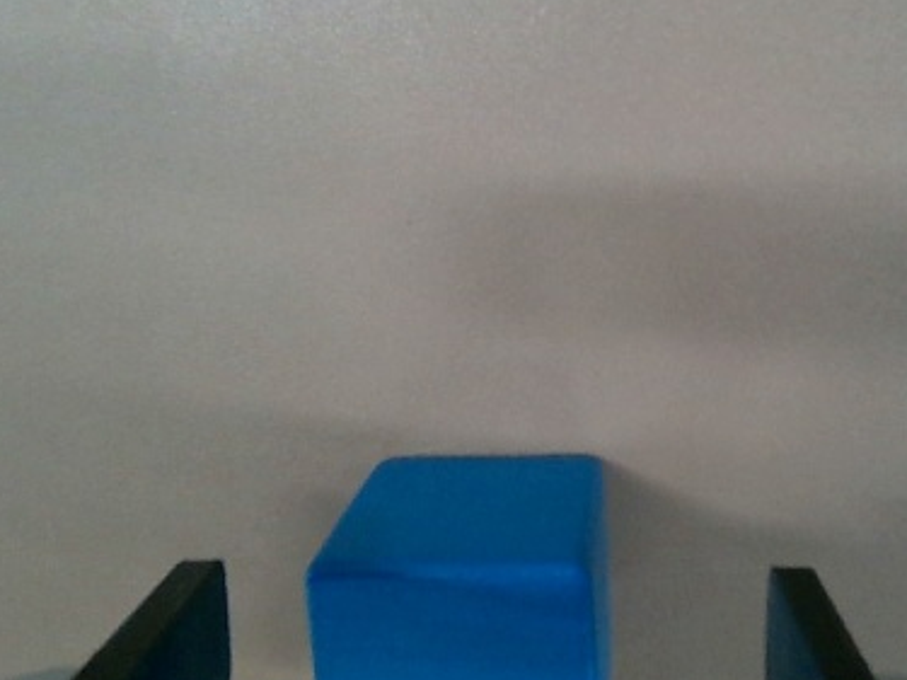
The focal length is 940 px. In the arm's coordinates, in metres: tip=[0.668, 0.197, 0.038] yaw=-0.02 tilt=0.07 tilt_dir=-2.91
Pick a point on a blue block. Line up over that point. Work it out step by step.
Blue block: at (458, 579)
Spot straight below the gripper: (508, 591)
Gap right in the image ≈ -0.007 m
Gap up in the image ≈ 0.007 m
Image right, in the arm's axes = (cos(yaw), sin(yaw)) = (cos(-0.02), sin(-0.02)) = (1.000, -0.020)
Image up, in the arm's axes = (-sin(yaw), cos(yaw)) = (0.020, 1.000)
Move = gap right × image right + gap up × image up = -0.007 × (1.000, -0.020) + 0.007 × (0.020, 1.000) = (-0.007, 0.007) m
New position = tip + move = (0.668, 0.197) + (-0.007, 0.007) = (0.661, 0.204) m
Distance to move = √((-0.007)² + 0.007²) = 0.010 m
Lined up before the move (within 0.02 m)? 0.010 < 0.02, so yes
